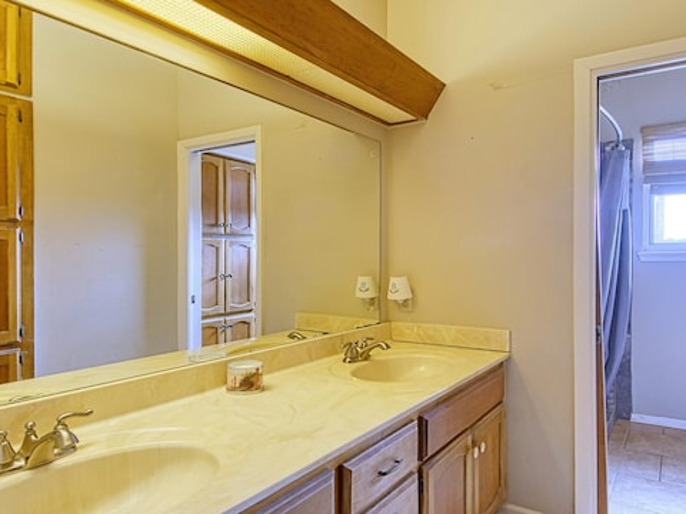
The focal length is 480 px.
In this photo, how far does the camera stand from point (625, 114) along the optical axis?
320 cm

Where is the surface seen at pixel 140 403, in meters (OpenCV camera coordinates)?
(-0.55, 0.40, 1.33)

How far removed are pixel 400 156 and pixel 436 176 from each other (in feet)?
0.73

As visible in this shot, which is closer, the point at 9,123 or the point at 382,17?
the point at 9,123

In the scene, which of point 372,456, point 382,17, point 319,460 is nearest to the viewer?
point 319,460

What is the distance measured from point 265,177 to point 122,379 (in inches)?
36.5

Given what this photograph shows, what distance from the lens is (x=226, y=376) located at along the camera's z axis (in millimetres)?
1558

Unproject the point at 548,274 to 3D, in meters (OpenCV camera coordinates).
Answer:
(0.86, 0.08, 1.98)

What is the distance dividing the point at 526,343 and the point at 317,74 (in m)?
1.40

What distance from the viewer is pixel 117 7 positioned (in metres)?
1.28

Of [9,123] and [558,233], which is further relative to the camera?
[558,233]

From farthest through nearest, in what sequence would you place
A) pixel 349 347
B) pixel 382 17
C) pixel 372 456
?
pixel 382 17 > pixel 349 347 > pixel 372 456

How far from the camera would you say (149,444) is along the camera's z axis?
109cm

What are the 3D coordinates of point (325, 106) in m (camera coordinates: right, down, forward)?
(-0.07, -0.64, 2.04)

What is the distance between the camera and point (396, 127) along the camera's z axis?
2374mm

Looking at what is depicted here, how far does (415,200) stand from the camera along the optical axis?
233cm

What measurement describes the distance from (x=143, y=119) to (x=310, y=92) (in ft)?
2.28

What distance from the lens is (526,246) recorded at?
2.03 metres

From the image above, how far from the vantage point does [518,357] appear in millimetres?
2063

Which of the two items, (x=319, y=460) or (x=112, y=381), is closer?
(x=319, y=460)

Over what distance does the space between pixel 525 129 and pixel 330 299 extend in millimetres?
1138

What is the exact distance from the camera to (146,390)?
4.42 feet

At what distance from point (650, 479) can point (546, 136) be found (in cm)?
194
